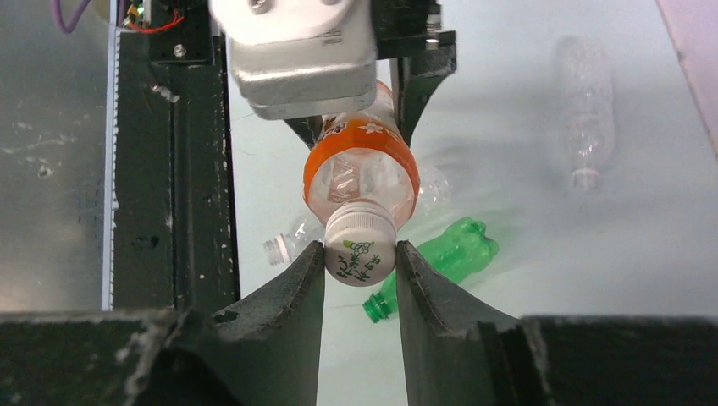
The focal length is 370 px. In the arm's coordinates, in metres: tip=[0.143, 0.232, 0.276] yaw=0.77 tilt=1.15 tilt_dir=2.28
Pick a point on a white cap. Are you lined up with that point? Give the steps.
White cap: at (360, 237)
Spot straight below the gripper: (360, 247)
Error right in the image ≈ -0.001 m
Error up in the image ≈ 0.001 m
Image right, in the arm's axes = (cos(yaw), sin(yaw)) = (cos(0.77), sin(0.77)) = (0.718, 0.696)
Image up, in the arm's axes = (-sin(yaw), cos(yaw)) = (-0.696, 0.718)
Move = error right · image right + error up · image up = -0.001 · (0.718, 0.696) + 0.001 · (-0.696, 0.718) = (-0.001, 0.000) m
New position = tip + move = (0.143, 0.232) + (-0.001, 0.000) = (0.142, 0.232) m
Length of the move = √((-0.001)² + 0.000²) = 0.001 m
Lined up (within 0.02 m)? 0.001 < 0.02, so yes
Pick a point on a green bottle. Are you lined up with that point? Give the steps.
Green bottle: at (460, 253)
Spot straight below the gripper: (360, 247)
Error right in the image ≈ 0.136 m
Error up in the image ≈ 0.028 m
Image right, in the arm's axes = (cos(yaw), sin(yaw)) = (cos(0.77), sin(0.77)) = (0.718, 0.696)
Image up, in the arm's axes = (-sin(yaw), cos(yaw)) = (-0.696, 0.718)
Move = error right · image right + error up · image up = 0.136 · (0.718, 0.696) + 0.028 · (-0.696, 0.718) = (0.078, 0.115) m
New position = tip + move = (0.143, 0.232) + (0.078, 0.115) = (0.221, 0.347) m
Length of the move = √(0.078² + 0.115²) = 0.139 m
Lined up (within 0.02 m)? 0.139 ≥ 0.02, so no
